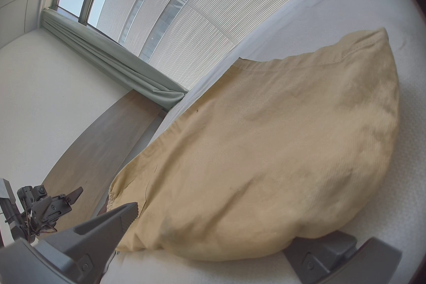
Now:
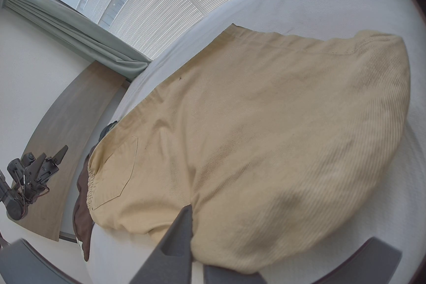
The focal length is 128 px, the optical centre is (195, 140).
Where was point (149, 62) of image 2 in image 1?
[186, 92]
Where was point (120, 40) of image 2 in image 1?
[157, 70]
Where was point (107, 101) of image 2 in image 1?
[142, 130]
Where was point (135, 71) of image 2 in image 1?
[171, 101]
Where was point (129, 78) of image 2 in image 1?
[166, 108]
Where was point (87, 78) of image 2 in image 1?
[124, 106]
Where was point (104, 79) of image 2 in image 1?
[141, 108]
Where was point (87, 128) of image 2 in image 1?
[119, 156]
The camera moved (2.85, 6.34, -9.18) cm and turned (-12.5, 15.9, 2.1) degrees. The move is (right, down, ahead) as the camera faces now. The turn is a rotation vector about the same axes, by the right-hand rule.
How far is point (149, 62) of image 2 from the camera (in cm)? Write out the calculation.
Same point in image 1: (186, 92)
Lens distortion: too large to triangulate
Estimated depth ≈ 106.7 cm
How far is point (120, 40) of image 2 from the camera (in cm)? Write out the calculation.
Same point in image 1: (157, 70)
Lens distortion: too large to triangulate
Estimated depth ≈ 84.5 cm
